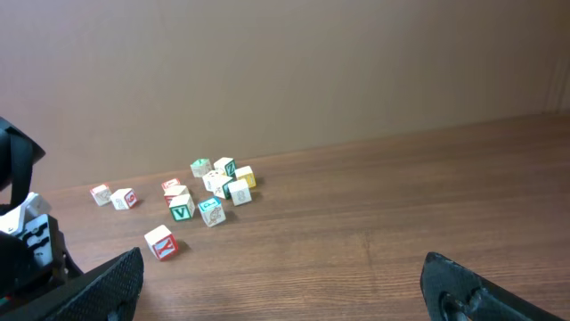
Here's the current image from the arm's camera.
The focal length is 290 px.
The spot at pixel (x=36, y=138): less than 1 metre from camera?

Yes.

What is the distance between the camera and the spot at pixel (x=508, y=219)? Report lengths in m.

About 0.339 metres.

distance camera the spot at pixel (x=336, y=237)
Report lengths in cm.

About 36.7 centimetres.

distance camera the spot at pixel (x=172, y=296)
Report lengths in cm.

About 32.8 centimetres.

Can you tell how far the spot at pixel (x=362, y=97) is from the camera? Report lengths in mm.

About 585 millimetres.

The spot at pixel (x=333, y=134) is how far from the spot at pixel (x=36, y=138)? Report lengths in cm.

About 67.2 centimetres.

